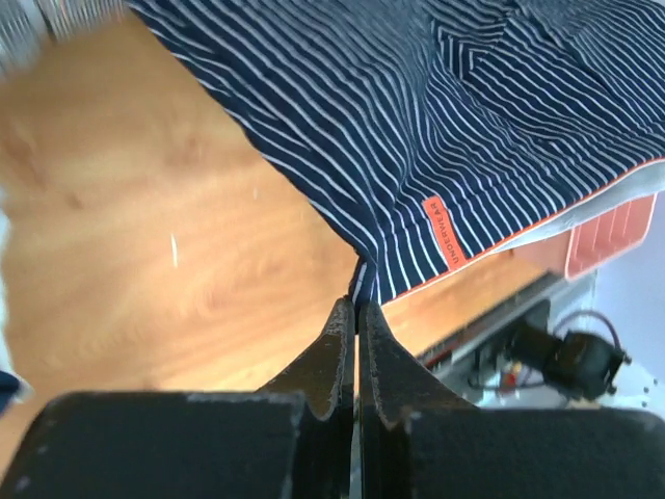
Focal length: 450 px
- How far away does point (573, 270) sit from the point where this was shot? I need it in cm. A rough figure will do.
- Approx. 56 centimetres.
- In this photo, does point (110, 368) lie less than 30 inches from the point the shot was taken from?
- Yes.
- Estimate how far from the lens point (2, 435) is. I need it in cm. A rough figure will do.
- Approx. 27 centimetres.
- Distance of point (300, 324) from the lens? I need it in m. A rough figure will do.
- Approx. 0.40 metres.
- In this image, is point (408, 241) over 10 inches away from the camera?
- No.
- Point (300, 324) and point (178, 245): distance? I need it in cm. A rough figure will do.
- Approx. 14 centimetres.
